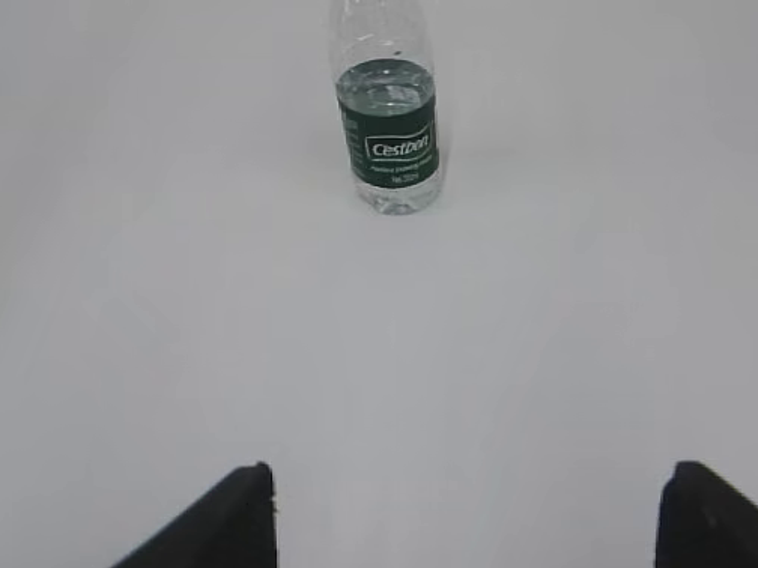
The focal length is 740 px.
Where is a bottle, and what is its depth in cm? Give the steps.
Position in the image: (382, 68)
Opposite edges: (340, 110), (434, 101)
Span in pixels = sqrt((434 - 340)^2 + (110 - 101)^2) = 94 px
Actual span: about 5.5 cm
Distance from the camera = focal length * actual span / span in pixels = 740 * 5.5 / 94 = 43.3 cm
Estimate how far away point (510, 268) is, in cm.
45.3
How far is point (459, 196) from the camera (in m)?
0.494
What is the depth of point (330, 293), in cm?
44.5
